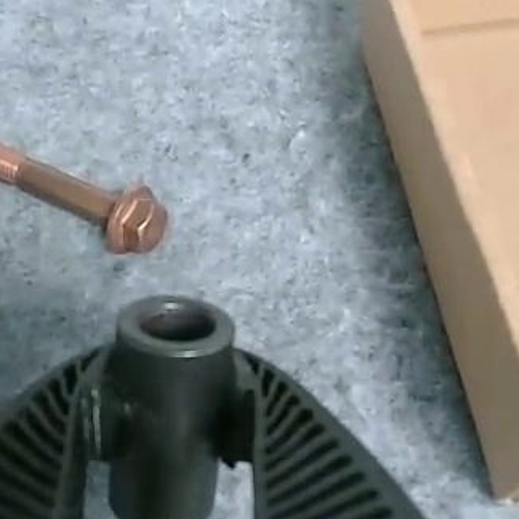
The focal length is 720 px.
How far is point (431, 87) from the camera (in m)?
0.18
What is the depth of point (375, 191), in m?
0.21
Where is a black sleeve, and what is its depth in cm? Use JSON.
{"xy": [167, 439], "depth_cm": 11.7}
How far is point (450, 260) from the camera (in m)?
0.17
